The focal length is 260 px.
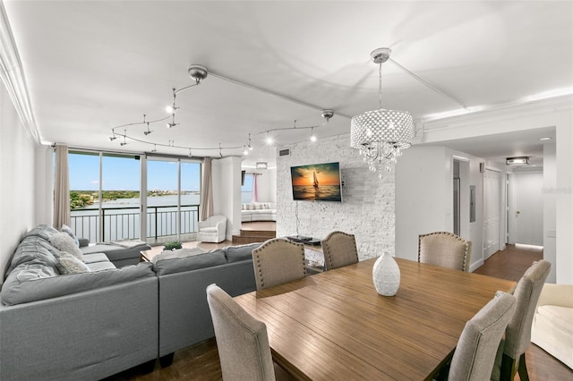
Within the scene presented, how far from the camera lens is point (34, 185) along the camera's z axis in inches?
214

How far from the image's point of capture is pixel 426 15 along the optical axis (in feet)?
5.38

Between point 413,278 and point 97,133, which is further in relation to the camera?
point 97,133

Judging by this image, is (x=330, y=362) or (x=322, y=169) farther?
(x=322, y=169)

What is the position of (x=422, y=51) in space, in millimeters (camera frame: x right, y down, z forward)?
(1073, -1101, 2055)

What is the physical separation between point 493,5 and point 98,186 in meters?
7.96

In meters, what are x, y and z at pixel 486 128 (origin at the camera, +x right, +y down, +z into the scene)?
(2.68, -0.83, 3.48)

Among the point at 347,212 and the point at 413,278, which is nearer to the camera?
the point at 413,278

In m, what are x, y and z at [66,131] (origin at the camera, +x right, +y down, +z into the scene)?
(-4.05, -1.10, 4.78)

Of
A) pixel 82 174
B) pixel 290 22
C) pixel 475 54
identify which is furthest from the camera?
pixel 82 174

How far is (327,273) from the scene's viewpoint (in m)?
2.37

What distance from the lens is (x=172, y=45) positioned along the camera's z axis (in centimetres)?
199

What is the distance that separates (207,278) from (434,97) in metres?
3.24

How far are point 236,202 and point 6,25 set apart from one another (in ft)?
21.7

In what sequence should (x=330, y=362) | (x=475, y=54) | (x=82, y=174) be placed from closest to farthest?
1. (x=330, y=362)
2. (x=475, y=54)
3. (x=82, y=174)

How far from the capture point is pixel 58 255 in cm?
305

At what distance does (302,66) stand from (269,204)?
915 centimetres

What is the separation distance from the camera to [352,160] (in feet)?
16.1

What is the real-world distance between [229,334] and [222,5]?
178 centimetres

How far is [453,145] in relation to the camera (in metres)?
4.18

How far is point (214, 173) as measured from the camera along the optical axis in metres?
8.62

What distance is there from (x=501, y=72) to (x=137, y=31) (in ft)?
10.2

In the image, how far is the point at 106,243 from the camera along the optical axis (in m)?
5.27
